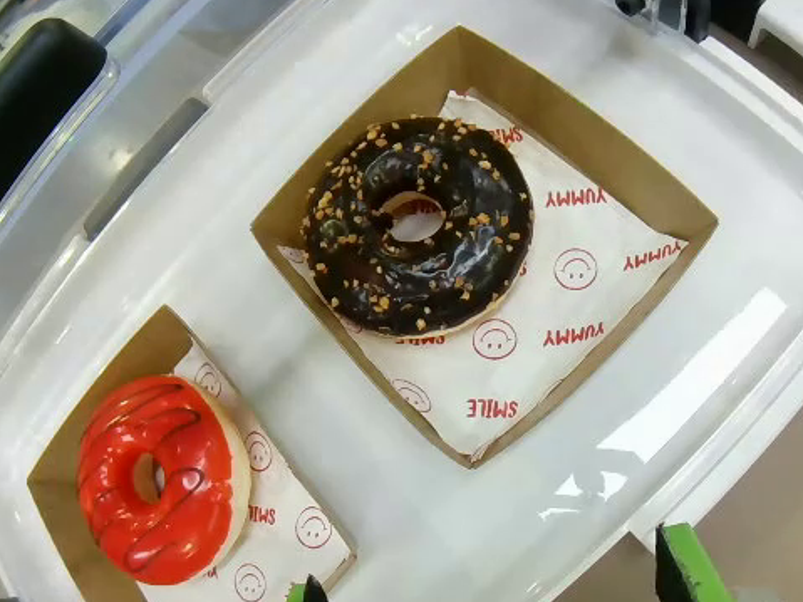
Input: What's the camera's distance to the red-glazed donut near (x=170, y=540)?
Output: 23.5 cm
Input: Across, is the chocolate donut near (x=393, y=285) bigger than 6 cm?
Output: yes
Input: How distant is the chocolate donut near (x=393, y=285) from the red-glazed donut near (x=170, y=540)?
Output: 14.1 cm
